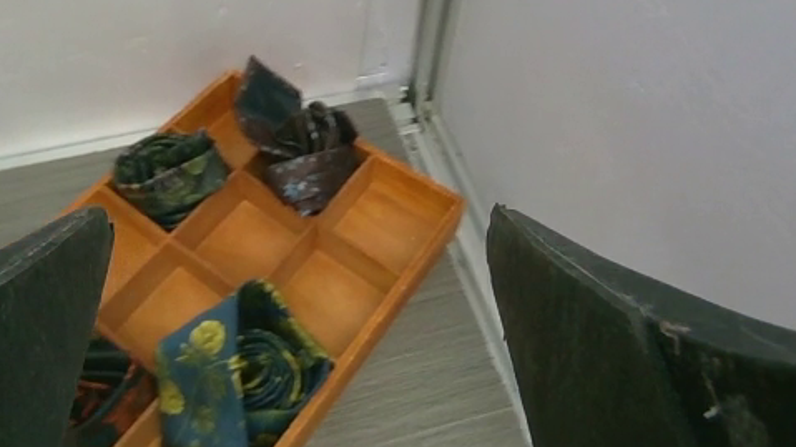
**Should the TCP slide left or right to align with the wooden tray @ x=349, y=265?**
Pretty sure it's right.

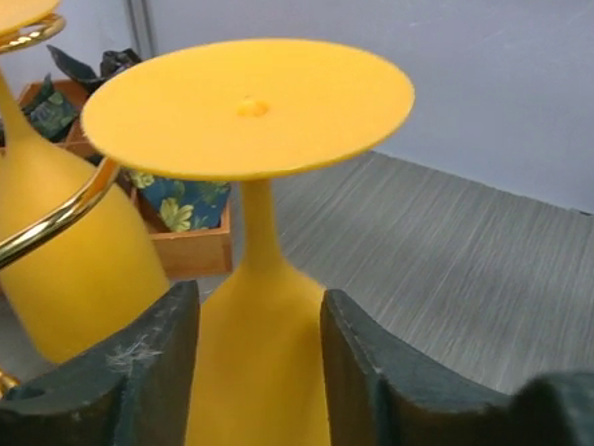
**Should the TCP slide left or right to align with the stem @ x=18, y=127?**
Pretty sure it's left.

